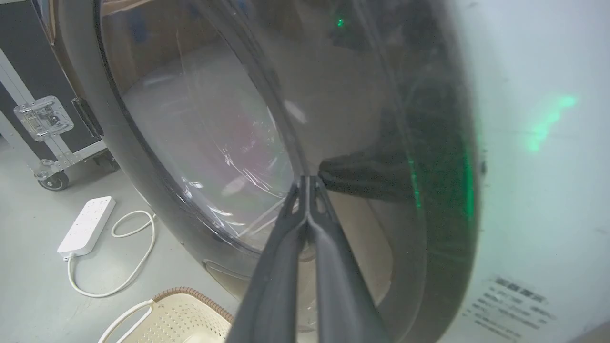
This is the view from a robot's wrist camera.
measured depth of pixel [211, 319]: 47cm
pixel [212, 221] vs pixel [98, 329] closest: Pixel [212, 221]
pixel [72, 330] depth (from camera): 53cm
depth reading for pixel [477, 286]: 11cm
